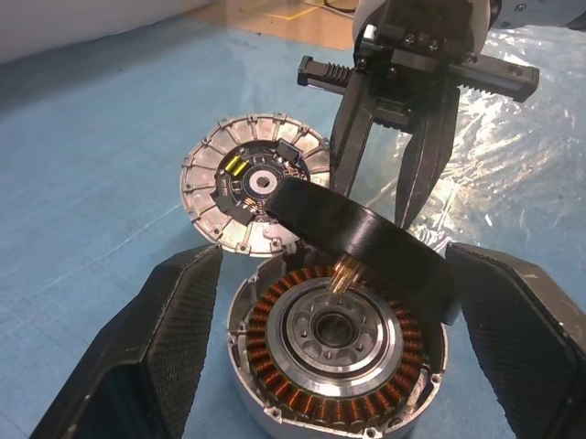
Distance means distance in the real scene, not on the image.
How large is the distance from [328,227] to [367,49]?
0.087 m

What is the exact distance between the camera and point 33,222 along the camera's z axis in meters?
0.252

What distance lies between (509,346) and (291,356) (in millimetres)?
93

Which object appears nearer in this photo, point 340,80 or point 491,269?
point 491,269

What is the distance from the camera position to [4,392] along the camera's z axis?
16.6 centimetres

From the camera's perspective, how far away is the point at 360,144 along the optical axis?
6.76 inches

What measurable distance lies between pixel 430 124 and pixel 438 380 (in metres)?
0.106

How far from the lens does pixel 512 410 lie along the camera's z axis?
0.072m

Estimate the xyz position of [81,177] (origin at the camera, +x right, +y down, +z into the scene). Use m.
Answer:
(-0.175, -0.036, 0.293)

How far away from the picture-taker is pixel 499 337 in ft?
0.249

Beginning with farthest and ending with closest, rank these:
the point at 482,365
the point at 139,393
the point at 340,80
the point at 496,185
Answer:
1. the point at 496,185
2. the point at 340,80
3. the point at 482,365
4. the point at 139,393

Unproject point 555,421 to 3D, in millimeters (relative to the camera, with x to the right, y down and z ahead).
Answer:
(44, 34, 61)

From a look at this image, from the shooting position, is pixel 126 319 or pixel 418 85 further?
pixel 418 85

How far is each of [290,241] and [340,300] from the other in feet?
0.131

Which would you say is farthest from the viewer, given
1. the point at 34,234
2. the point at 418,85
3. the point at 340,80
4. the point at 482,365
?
the point at 34,234

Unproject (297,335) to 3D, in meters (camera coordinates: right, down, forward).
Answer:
(0.001, 0.049, 0.155)

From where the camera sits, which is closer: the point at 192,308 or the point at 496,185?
the point at 192,308

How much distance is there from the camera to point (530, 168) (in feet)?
1.102

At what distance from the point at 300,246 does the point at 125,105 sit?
31.3 cm

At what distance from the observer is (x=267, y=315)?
0.530 feet

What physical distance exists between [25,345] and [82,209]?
10.9 centimetres

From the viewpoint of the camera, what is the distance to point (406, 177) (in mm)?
166

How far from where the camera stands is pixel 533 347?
0.066 metres
